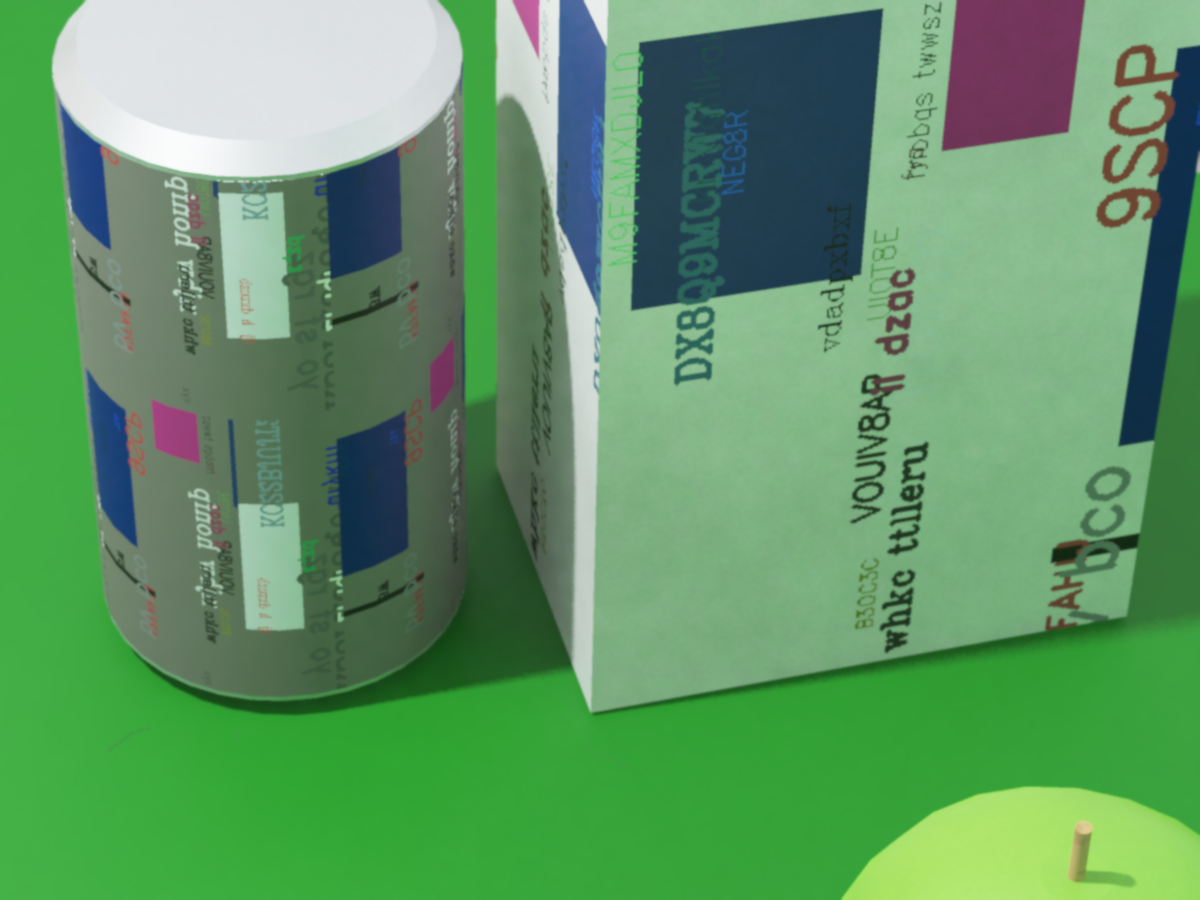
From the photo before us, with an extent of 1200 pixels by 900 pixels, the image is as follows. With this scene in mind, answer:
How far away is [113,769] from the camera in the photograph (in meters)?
0.620

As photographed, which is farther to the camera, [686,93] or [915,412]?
[915,412]

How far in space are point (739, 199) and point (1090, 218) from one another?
0.063 meters

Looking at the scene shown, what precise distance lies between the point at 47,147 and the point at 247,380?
0.195 meters

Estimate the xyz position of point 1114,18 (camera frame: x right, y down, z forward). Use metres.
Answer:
(0.081, -0.068, 0.562)

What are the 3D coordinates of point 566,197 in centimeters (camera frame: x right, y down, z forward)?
(-0.5, -4.1, 58.3)

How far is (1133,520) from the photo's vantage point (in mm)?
637

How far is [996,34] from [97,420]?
0.167m

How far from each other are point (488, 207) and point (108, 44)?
0.181 metres

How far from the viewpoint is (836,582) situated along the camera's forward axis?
62.7 centimetres

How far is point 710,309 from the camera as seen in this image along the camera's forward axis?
22.77 inches

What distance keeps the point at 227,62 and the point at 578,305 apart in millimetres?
70

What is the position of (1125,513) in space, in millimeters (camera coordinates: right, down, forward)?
(93, 11, 635)

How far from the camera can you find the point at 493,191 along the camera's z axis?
2.457 ft

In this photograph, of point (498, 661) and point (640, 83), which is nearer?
point (640, 83)

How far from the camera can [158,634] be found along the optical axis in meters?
0.627

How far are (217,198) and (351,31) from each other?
0.132 ft

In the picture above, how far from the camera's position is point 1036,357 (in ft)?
1.984

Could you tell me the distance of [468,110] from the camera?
77.1 centimetres

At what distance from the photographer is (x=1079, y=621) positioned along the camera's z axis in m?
0.650
